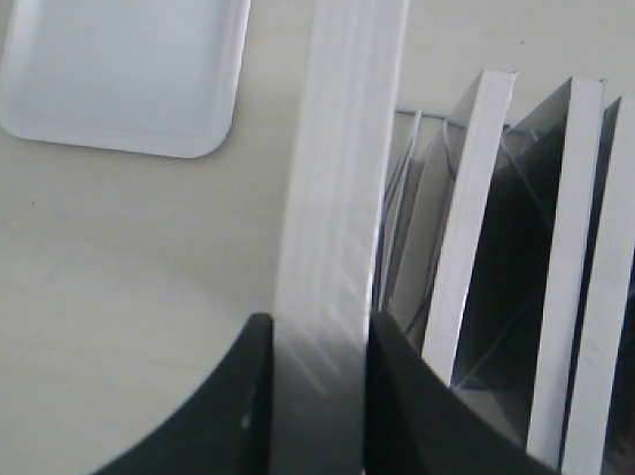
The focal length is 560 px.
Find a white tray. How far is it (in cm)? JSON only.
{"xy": [129, 46], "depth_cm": 45.9}
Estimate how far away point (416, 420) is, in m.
0.07
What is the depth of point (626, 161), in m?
0.19
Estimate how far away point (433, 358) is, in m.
0.19
